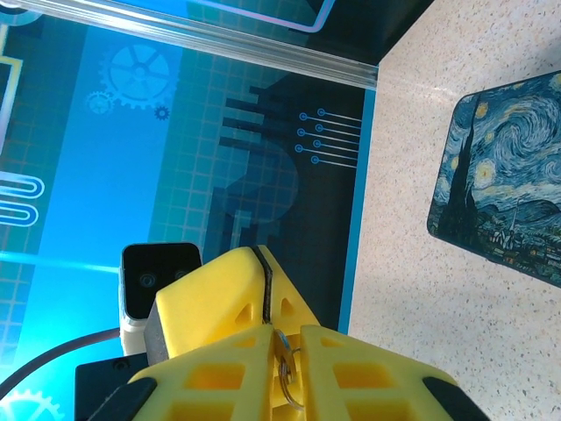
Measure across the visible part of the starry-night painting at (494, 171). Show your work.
True size: about 13.4 cm
Edges: (494, 89), (494, 261)
Size in pixels = 261 - 89 = 172 px
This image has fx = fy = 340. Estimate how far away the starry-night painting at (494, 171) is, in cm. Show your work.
Depth = focal length * true size / size in pixels = 340 * 13.4 / 172 = 26.5 cm
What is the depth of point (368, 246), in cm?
62.3
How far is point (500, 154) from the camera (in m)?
0.25
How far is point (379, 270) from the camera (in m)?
0.57
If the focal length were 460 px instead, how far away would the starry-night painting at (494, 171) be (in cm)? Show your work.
Depth = focal length * true size / size in pixels = 460 * 13.4 / 172 = 35.8 cm
